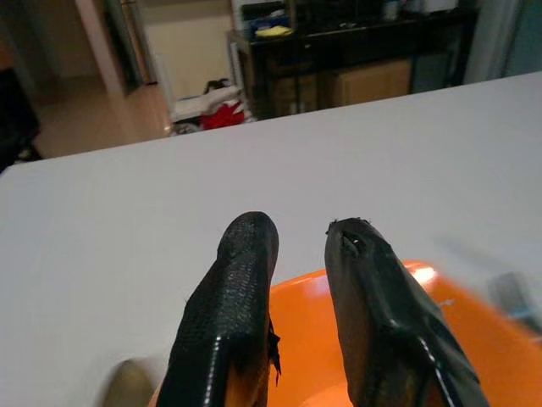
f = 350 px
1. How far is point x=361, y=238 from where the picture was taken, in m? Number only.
0.078
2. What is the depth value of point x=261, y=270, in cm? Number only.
7.0
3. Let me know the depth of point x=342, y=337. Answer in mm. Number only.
79
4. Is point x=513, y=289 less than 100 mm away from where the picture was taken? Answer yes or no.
no
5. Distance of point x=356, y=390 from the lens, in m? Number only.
0.069
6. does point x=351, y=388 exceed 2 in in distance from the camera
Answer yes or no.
yes
